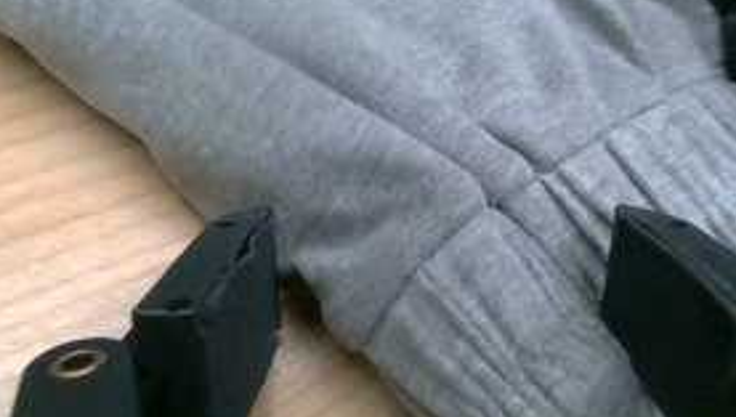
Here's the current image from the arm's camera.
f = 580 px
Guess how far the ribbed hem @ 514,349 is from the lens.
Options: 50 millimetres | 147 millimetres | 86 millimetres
86 millimetres
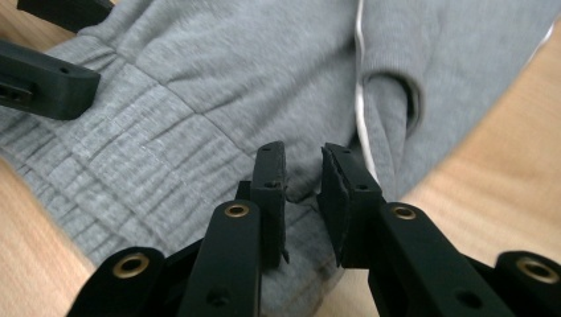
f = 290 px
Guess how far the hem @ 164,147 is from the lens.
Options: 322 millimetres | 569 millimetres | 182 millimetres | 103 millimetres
103 millimetres
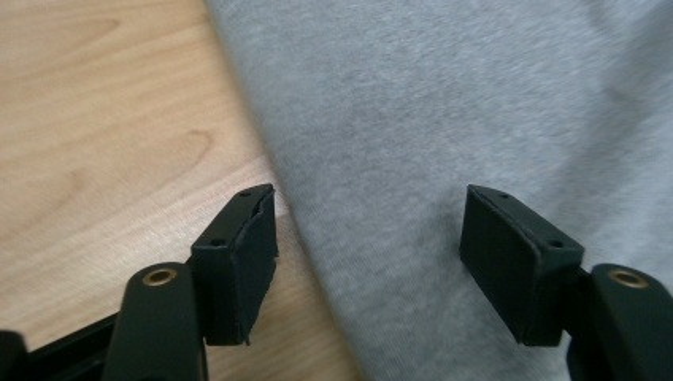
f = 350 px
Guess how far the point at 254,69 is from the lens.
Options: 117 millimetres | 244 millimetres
117 millimetres
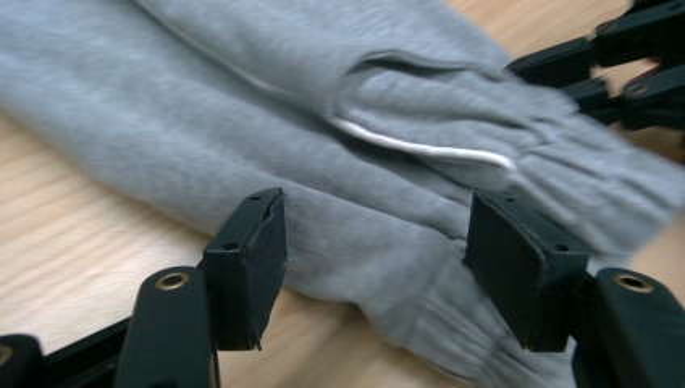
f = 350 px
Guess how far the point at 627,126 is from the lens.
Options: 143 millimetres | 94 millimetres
143 millimetres
